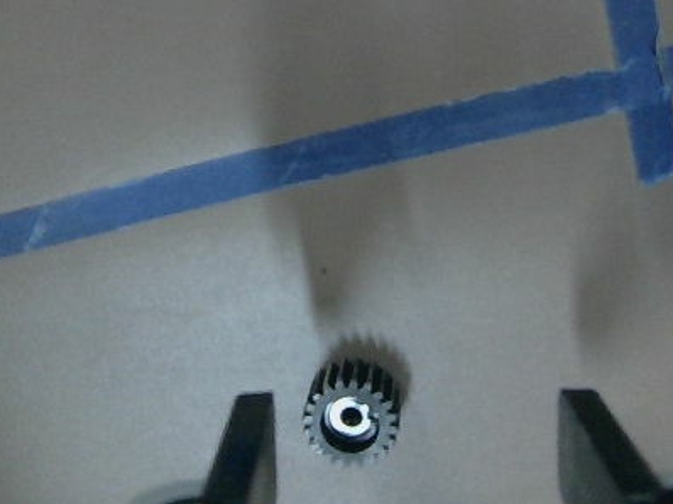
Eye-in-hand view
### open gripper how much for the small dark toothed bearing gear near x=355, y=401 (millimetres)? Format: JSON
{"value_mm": 22}

